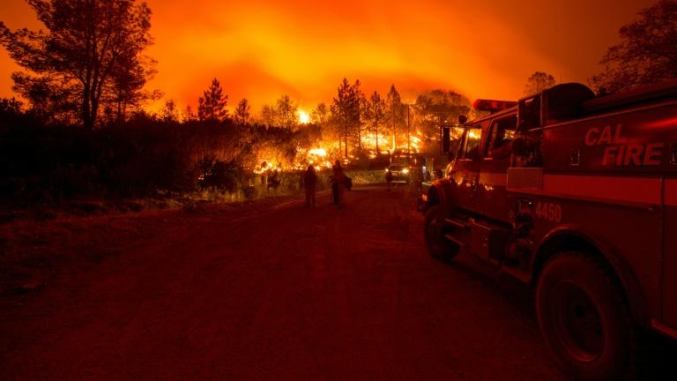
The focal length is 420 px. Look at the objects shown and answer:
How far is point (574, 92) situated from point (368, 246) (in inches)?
226

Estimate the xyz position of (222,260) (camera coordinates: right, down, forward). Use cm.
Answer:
(-220, 133, 801)

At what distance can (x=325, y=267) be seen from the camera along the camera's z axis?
24.2ft

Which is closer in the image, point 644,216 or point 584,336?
point 644,216

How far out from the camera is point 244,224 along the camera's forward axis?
506 inches

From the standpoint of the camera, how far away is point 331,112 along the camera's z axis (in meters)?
77.9

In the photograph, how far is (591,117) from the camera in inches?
143

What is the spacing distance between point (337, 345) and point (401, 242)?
579 centimetres

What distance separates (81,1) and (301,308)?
24326mm

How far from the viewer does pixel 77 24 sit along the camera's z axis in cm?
2214

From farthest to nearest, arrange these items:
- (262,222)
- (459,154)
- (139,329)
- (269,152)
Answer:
(269,152) → (262,222) → (459,154) → (139,329)

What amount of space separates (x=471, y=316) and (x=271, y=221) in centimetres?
914

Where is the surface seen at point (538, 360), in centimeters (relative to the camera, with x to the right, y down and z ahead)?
(187, 159, 394)

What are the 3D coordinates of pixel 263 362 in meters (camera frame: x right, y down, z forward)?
(-0.69, 1.57, 3.85)

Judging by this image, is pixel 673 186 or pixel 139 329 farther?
pixel 139 329

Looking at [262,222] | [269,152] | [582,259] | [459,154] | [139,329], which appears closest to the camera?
[582,259]

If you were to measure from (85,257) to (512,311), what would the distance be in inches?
306

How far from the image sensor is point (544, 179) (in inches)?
170

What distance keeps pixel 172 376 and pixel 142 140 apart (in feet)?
55.3

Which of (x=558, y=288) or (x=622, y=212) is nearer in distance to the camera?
(x=622, y=212)

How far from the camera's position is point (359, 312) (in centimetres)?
510

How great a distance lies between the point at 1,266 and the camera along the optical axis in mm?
7344

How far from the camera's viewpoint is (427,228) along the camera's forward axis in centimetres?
845
